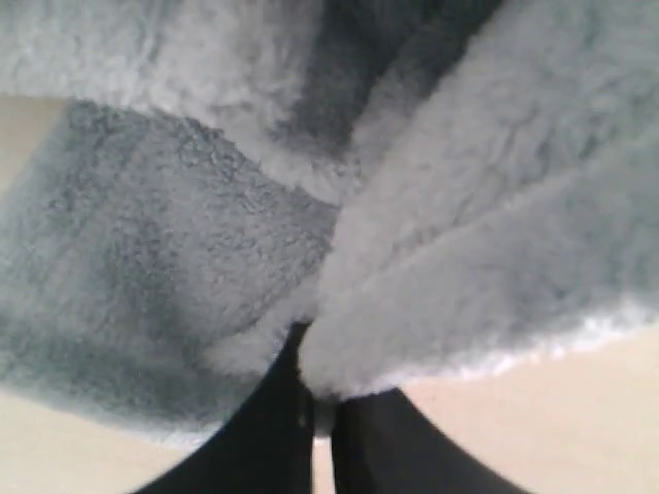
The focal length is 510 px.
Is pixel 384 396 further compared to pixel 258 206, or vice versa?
pixel 258 206

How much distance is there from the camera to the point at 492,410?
152mm

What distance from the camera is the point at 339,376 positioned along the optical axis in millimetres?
90

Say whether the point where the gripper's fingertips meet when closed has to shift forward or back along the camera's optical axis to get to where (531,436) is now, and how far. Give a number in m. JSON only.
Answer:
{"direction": "forward", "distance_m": 0.032}

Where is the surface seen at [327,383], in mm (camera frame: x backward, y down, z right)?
(-89, 28, 0)

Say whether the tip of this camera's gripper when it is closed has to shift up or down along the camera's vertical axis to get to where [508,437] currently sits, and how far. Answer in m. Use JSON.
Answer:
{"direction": "down", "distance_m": 0.032}

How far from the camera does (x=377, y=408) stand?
0.081m

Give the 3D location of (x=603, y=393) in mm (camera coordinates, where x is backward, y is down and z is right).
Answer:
(-148, 48, 80)

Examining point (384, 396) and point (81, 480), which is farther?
point (81, 480)

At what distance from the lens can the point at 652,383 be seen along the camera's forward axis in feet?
0.477

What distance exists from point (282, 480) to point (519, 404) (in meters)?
0.112

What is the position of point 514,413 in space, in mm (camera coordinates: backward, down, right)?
(-152, 56, 55)

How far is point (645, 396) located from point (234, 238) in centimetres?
12.5

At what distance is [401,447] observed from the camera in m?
0.070

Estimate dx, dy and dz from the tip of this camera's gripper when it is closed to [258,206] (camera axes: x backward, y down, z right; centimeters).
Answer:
(-1.4, -3.7, -1.8)

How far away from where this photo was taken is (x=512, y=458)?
0.506 ft

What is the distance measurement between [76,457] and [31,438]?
0.054ft

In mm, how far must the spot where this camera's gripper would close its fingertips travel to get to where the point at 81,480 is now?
110

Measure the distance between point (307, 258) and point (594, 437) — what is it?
0.330ft

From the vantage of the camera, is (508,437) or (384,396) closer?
(384,396)

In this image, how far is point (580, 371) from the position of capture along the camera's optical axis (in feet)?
0.483

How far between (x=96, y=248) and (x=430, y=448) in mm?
102

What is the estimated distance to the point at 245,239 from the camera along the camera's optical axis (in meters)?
0.135

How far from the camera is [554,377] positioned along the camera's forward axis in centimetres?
14.9

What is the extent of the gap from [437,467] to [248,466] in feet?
0.078
